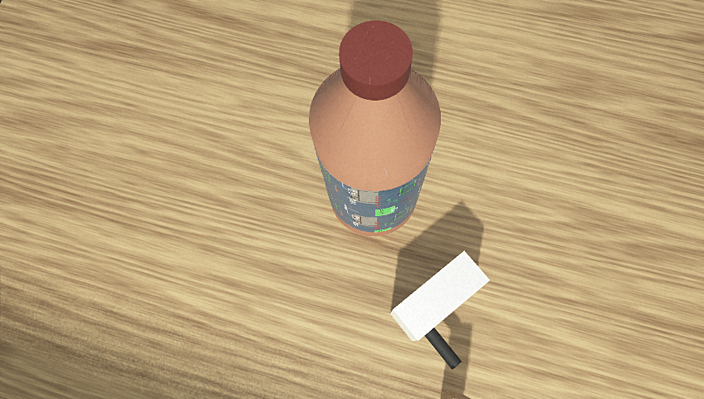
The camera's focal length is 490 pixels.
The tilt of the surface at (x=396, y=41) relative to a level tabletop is 0 degrees.
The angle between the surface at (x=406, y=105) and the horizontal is 61 degrees.
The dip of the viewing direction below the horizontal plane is 74 degrees.
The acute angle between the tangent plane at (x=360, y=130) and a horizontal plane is 61 degrees.
